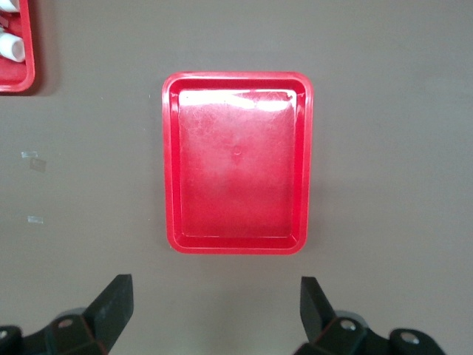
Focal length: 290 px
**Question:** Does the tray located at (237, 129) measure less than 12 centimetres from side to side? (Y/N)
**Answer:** N

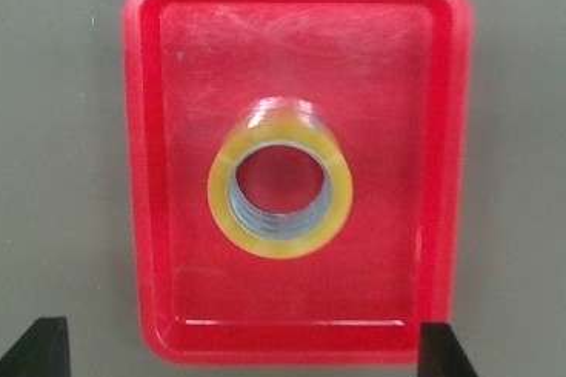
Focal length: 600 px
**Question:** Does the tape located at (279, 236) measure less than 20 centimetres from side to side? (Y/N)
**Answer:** Y

